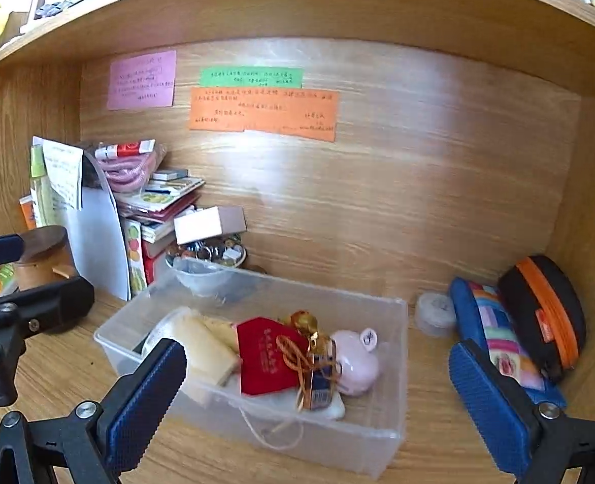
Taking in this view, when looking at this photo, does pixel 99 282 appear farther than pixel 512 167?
Yes

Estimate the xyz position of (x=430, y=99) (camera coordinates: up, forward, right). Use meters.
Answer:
(0.169, 0.315, 0.152)

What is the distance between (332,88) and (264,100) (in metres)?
0.088

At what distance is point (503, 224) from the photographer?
13.43 inches

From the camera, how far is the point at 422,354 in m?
0.332

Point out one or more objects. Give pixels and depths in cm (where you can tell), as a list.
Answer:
- cream lidded cup [204, 345]: 22.6 cm
- red pouch [268, 360]: 24.6 cm
- clear plastic bin [372, 437]
- black-orange pouch [544, 310]: 23.0 cm
- tape roll [435, 312]: 36.4 cm
- blue pencil case [499, 340]: 25.7 cm

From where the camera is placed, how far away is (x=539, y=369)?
22.2 cm

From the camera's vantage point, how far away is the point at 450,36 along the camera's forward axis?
0.764ft

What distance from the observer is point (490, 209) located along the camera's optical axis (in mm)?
341

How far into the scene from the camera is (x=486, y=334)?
26.9 centimetres

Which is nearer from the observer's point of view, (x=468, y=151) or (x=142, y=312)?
(x=142, y=312)

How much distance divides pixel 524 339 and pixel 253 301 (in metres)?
0.299

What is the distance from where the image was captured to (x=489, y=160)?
0.321 metres

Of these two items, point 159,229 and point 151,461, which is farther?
point 159,229

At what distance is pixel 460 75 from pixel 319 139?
0.192m

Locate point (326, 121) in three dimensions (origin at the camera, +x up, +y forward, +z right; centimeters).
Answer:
(14.7, 36.0, 3.3)

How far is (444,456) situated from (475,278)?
9.85 inches

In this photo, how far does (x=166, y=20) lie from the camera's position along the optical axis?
9.48 inches
